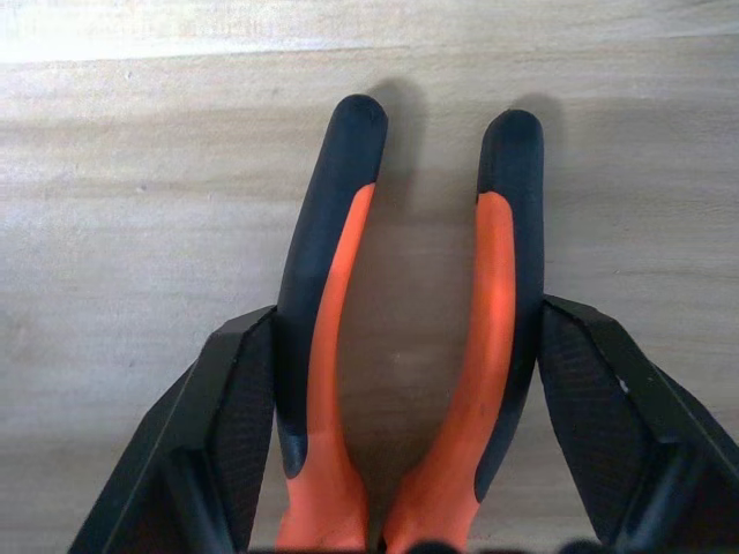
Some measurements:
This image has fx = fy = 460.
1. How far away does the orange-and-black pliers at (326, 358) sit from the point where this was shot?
~9.2 cm.
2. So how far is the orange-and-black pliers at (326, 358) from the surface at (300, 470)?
~2.2 cm.
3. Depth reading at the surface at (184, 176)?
~10.9 cm.
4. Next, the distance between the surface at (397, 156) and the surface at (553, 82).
~4.1 cm.
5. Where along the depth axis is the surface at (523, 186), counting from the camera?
~9.4 cm.
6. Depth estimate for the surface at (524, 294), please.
~8.9 cm.
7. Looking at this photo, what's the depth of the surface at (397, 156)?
~11.0 cm.
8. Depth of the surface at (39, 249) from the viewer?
~10.8 cm.
